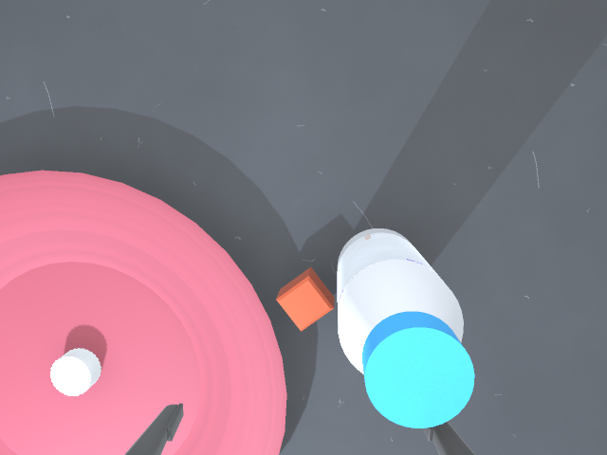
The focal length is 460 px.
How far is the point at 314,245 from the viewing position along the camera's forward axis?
0.250 metres

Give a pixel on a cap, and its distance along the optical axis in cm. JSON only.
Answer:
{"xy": [75, 372], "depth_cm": 25.5}

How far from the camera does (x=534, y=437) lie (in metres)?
0.258

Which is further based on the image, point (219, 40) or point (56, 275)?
point (56, 275)

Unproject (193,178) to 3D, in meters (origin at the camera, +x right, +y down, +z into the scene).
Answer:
(-0.060, -0.027, 0.248)

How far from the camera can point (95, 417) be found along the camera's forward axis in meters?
0.271

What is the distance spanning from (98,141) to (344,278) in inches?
6.22

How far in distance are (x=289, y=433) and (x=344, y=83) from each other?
20.1 cm

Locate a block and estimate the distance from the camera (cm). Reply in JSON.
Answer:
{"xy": [305, 299], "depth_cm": 23.2}

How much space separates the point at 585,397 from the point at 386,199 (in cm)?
15.7

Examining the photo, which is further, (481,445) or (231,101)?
(481,445)

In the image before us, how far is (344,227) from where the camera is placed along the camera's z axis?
0.810 ft

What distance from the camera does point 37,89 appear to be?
0.247 m

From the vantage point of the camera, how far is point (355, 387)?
0.261 m

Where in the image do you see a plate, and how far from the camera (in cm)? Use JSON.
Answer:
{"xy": [134, 319], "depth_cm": 25.9}

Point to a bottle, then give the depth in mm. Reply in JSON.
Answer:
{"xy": [402, 330], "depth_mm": 124}

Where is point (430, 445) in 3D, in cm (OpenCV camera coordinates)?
(7.3, 12.6, 26.3)

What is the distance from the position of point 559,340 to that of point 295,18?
22.2cm

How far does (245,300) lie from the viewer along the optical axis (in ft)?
0.777

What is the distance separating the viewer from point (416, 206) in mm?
242
